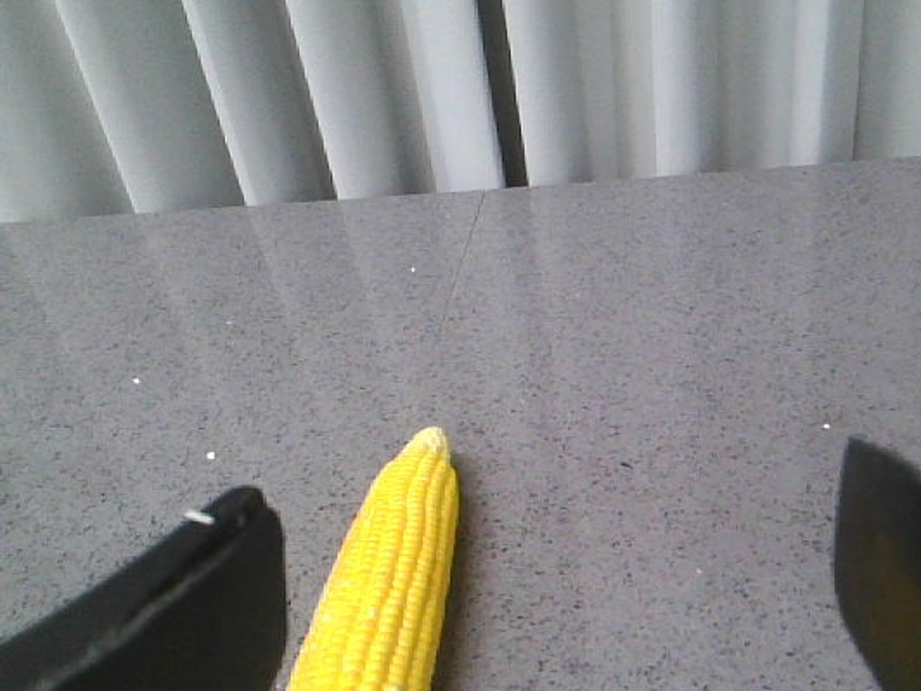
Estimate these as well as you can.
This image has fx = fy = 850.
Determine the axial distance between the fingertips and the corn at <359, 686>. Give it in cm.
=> roughly 13.1 centimetres
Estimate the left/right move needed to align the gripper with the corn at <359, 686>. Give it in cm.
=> left 6.9 centimetres
